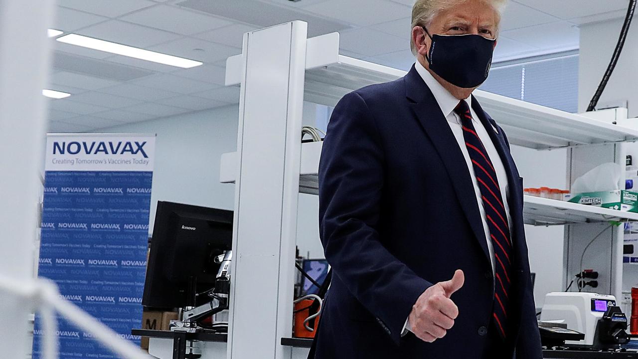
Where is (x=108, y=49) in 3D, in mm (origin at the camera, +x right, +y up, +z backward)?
(-1867, 1154, -6871)

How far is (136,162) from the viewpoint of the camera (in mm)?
4844

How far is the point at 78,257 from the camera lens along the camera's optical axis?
4.86 m

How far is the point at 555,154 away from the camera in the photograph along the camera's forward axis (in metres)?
6.24

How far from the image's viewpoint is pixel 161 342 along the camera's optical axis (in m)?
2.97

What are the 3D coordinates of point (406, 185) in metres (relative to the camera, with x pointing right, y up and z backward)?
(0.14, -0.01, -1.26)

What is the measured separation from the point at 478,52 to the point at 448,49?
7cm

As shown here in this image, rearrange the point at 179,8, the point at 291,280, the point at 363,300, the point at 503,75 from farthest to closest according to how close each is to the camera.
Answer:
the point at 503,75 → the point at 179,8 → the point at 291,280 → the point at 363,300

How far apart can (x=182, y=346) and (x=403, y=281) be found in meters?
1.83

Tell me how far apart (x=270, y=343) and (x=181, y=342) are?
0.47 metres

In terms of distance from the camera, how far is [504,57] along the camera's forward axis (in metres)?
6.71

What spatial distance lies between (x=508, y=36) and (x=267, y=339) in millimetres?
4271

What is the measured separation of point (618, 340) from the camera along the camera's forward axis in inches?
116

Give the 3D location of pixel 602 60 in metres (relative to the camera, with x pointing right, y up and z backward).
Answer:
(2.00, 0.84, -5.45)

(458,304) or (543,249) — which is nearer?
(458,304)

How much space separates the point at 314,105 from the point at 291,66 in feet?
17.6

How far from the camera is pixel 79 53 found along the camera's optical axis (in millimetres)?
7023

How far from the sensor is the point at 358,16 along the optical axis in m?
5.70

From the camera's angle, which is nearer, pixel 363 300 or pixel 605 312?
pixel 363 300

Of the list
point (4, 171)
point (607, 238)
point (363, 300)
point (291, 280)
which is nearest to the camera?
point (4, 171)

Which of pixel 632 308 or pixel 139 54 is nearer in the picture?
pixel 632 308

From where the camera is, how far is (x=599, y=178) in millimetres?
3604

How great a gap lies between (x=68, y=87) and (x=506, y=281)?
7.71 meters
